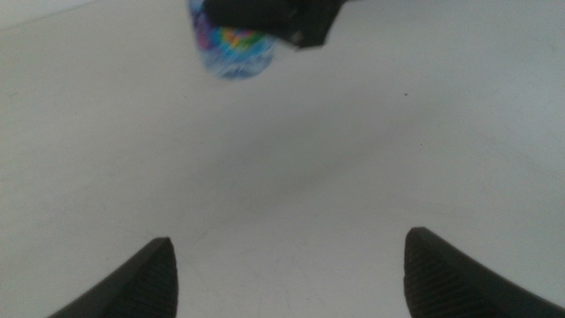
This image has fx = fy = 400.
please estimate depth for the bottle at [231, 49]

0.305 m

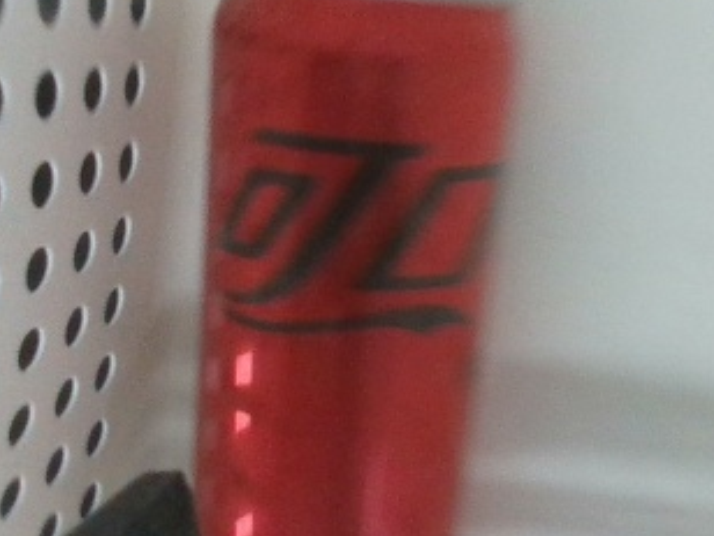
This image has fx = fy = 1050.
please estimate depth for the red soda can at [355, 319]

0.202 m

